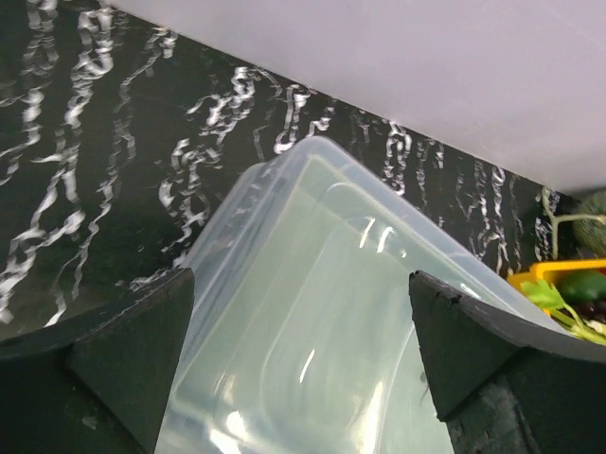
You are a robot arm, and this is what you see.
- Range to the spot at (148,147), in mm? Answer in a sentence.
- The distance from the camera to the spot at (148,147) is 385 mm.
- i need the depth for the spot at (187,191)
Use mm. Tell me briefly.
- The scene depth at the spot at (187,191) is 394 mm.
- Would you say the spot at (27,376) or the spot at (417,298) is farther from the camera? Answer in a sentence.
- Depth comparison of the spot at (27,376) and the spot at (417,298): the farther is the spot at (417,298).
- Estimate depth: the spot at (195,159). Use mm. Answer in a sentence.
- Measured from the camera, the spot at (195,159) is 404 mm away.
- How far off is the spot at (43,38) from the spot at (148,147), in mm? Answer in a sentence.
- As the crow flies, the spot at (148,147) to the spot at (43,38) is 142 mm.
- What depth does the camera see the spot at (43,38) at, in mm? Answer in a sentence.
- The camera is separated from the spot at (43,38) by 361 mm.
